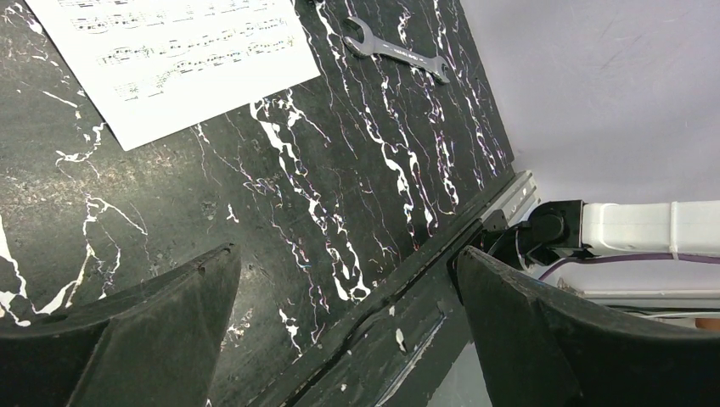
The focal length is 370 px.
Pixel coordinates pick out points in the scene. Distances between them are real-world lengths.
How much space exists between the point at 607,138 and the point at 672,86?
115mm

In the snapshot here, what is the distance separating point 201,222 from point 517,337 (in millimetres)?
233

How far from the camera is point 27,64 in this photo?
21.2 centimetres

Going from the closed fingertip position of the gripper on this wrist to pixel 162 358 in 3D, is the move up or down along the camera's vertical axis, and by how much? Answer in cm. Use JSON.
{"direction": "down", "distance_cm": 1.9}

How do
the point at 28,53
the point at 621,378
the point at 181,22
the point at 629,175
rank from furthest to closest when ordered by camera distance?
the point at 629,175 → the point at 181,22 → the point at 28,53 → the point at 621,378

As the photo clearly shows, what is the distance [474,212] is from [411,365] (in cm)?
26.8

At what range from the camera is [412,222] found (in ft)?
1.478

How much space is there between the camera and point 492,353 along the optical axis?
0.112 meters

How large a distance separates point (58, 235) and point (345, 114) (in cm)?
27.7

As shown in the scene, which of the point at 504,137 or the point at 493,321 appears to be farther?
the point at 504,137

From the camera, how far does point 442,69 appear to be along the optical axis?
57.5cm

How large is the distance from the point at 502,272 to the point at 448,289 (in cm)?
39.6

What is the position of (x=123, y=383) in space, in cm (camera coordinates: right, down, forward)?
(-4.7, 3.6, 7.4)

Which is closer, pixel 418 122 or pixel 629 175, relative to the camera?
pixel 418 122

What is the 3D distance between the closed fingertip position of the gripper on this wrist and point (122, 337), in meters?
0.088

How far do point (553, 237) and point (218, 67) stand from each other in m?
0.417

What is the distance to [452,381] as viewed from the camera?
448 millimetres

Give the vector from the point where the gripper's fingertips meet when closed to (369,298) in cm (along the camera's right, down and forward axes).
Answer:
(1.9, 7.7, 22.9)

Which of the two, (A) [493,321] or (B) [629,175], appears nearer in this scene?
(A) [493,321]

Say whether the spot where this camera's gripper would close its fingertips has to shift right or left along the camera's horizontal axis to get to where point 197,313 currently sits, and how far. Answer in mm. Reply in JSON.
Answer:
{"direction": "left", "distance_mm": 44}

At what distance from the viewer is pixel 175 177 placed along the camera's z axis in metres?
0.261

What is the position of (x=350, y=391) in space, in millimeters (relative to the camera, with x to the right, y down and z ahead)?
(-3, 172, 340)

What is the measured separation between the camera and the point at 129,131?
9.63 inches

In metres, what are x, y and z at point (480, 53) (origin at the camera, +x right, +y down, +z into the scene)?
(0.245, -0.296, 0.704)

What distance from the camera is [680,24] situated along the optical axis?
0.535 m

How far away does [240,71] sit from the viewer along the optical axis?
314 mm

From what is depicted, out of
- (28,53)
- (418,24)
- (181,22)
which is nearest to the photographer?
(28,53)
